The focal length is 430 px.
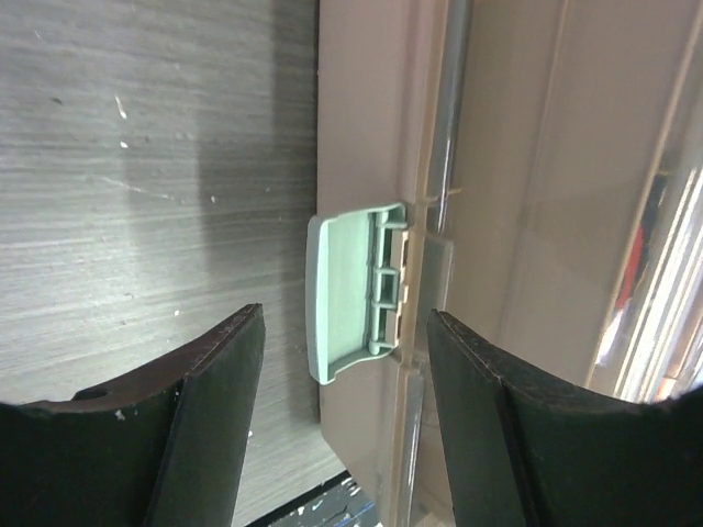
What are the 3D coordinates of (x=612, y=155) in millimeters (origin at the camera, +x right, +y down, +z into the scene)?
(101, -43, 165)

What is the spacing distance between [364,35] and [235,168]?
10.4 centimetres

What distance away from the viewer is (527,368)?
92mm

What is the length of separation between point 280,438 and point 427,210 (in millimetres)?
251

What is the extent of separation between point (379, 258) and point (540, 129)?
0.308 feet

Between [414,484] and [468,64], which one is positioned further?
[414,484]

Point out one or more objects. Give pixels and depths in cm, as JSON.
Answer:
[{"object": "pale green latch", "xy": [335, 298], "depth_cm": 21.5}]

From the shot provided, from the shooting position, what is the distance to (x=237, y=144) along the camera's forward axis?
25.3 cm

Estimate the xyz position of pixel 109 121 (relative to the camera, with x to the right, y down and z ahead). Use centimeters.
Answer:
(-11.7, -7.0, 20.6)

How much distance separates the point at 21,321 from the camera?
8.26 inches

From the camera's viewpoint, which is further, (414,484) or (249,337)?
(414,484)

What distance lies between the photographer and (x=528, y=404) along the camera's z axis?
6.7 cm

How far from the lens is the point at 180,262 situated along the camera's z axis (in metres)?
0.254

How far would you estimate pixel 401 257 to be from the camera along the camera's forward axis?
214 millimetres

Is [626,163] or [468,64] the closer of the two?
[626,163]

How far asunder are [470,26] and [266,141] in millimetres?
133

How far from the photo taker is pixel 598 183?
0.562 feet

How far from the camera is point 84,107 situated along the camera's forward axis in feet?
0.649
